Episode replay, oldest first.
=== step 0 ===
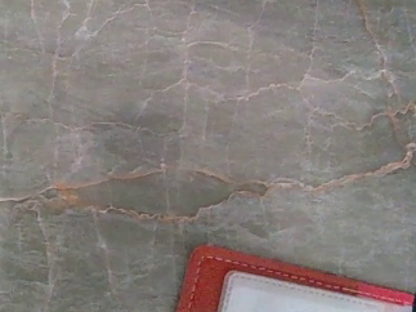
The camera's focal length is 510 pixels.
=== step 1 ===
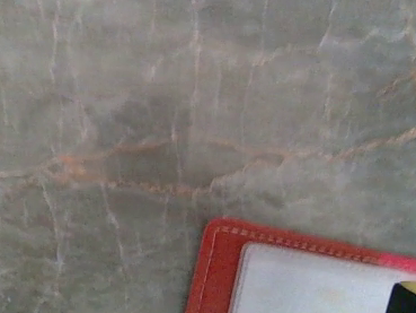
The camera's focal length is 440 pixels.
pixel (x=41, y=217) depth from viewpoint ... 14.0 centimeters.
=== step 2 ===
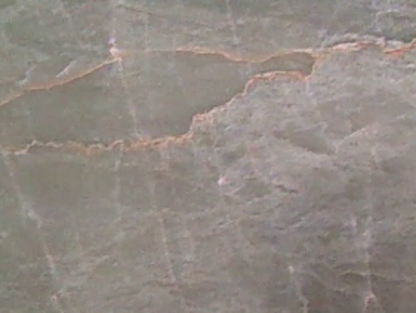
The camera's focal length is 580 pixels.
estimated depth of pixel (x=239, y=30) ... 11.1 centimeters.
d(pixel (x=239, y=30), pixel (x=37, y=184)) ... 4.7 centimeters.
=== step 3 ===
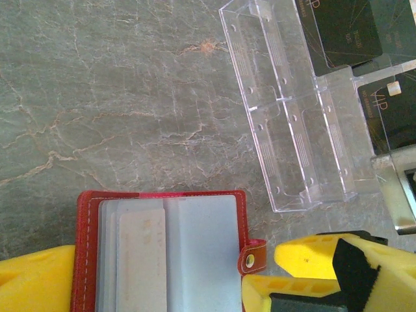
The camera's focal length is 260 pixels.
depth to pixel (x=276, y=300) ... 12.5 centimeters.
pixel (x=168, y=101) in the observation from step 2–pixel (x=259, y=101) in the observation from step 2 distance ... 1.7 centimeters.
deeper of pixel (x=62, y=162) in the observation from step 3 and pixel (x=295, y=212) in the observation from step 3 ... Pixel (x=295, y=212) in the observation from step 3.
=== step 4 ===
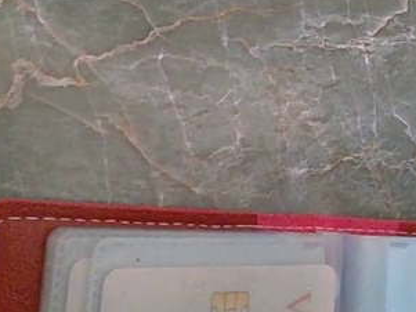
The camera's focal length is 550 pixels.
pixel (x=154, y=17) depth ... 11.6 centimeters.
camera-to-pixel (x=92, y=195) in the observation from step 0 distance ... 17.3 centimeters.
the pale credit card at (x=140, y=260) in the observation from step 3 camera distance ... 13.3 centimeters.
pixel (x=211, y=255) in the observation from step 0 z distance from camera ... 17.9 centimeters.
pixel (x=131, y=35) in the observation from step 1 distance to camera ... 14.1 centimeters.
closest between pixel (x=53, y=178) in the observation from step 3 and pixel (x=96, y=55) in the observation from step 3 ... Pixel (x=53, y=178) in the observation from step 3.
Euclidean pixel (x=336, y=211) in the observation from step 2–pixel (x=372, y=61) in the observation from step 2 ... 2.8 centimeters.
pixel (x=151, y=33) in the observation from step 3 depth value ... 18.9 centimeters.
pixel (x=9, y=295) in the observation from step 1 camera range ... 14.0 centimeters.
